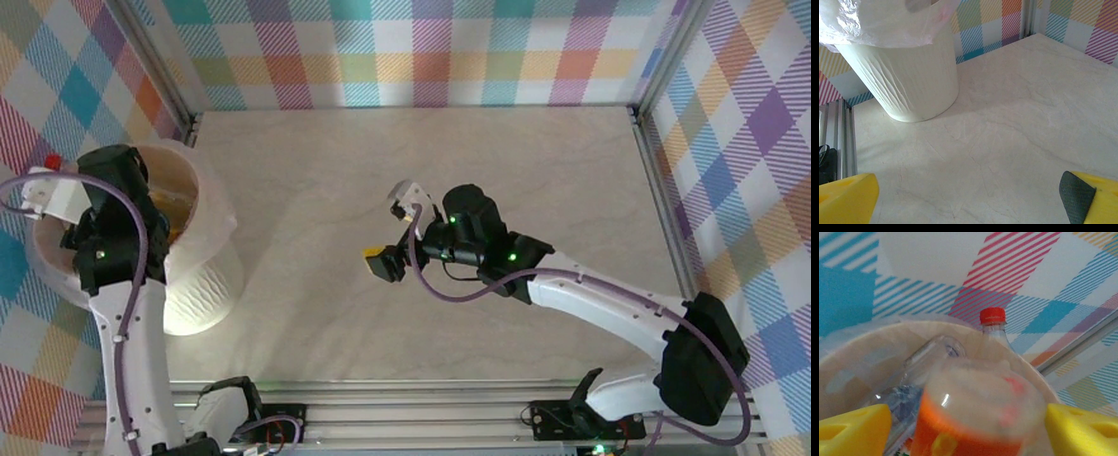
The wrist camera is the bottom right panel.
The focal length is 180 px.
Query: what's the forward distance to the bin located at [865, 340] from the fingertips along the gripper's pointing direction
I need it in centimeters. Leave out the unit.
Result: 8
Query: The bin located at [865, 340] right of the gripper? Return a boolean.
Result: False
